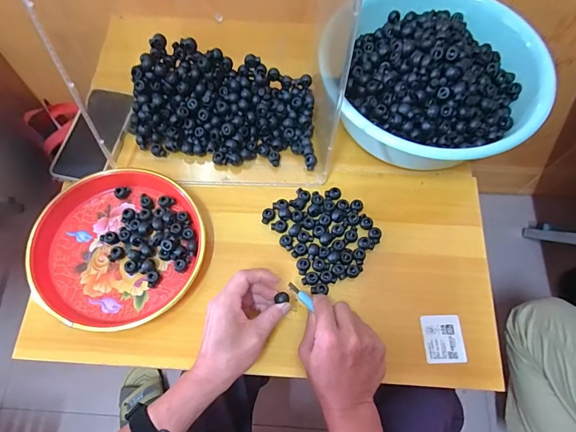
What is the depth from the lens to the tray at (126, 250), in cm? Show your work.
Edges: (25, 250), (205, 250)
True size across the line of sight ≈ 24.2 cm
Size in the image = 205 - 25 = 180 px
Focal length ≈ 360 px
Depth = focal length * true size / size in the image = 360 * 24.2 / 180 = 48.4 cm
